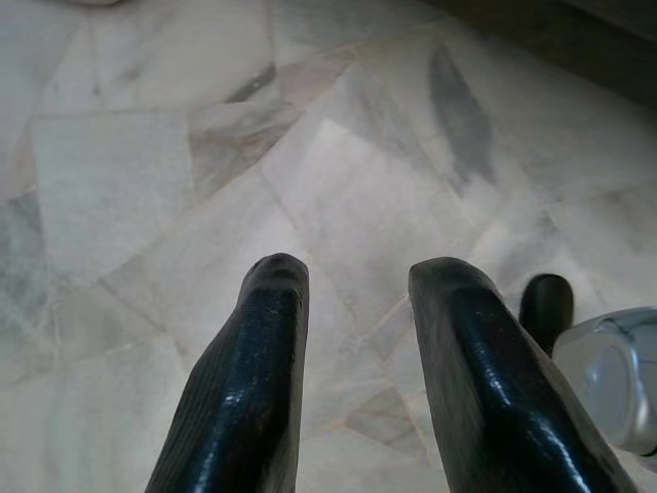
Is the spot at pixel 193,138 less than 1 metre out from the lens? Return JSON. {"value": true}
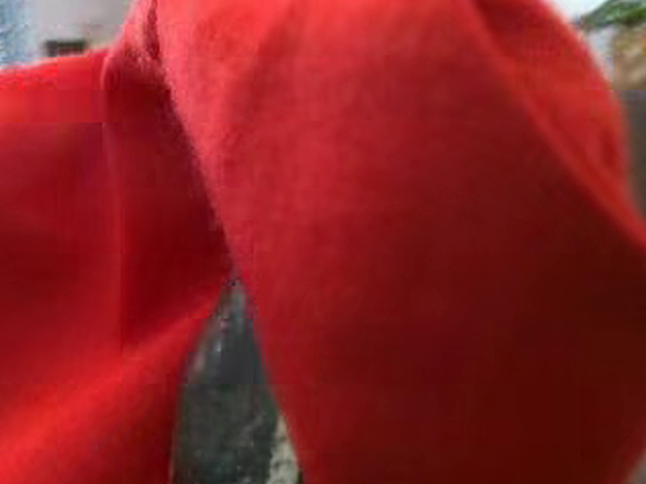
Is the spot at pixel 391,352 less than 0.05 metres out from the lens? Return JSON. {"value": false}
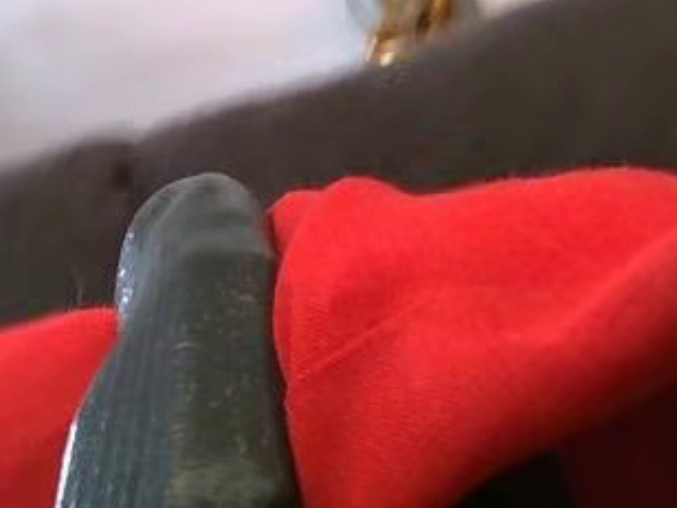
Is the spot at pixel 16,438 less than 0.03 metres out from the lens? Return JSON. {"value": false}
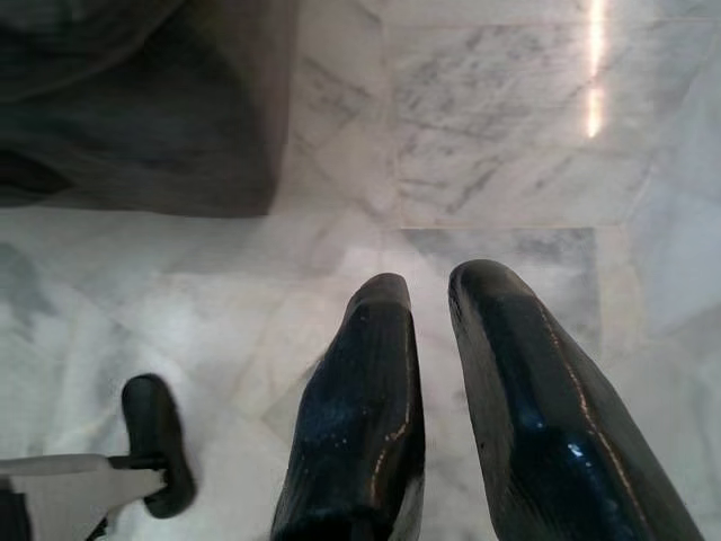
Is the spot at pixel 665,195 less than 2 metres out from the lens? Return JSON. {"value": true}
